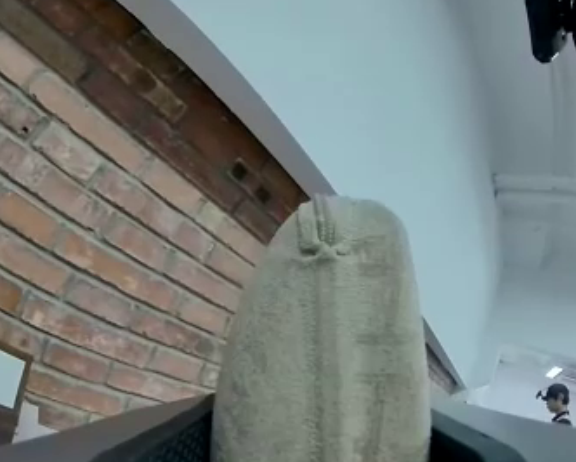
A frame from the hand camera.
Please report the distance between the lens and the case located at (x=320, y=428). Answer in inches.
2.5 inches.
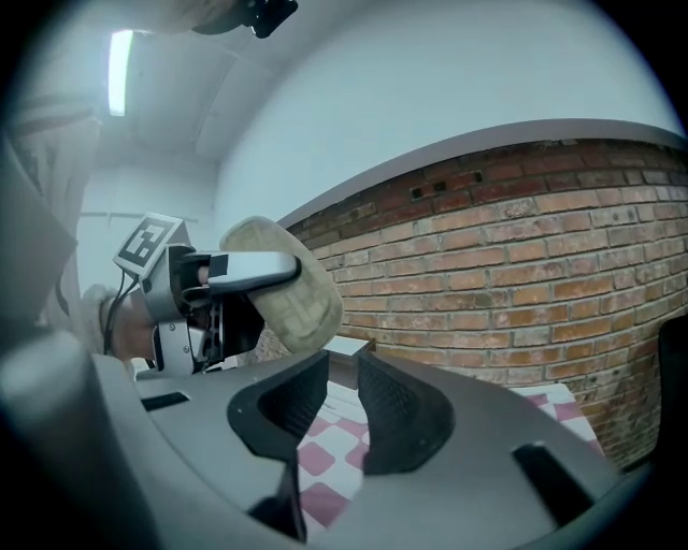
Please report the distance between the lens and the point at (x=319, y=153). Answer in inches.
21.0 inches.
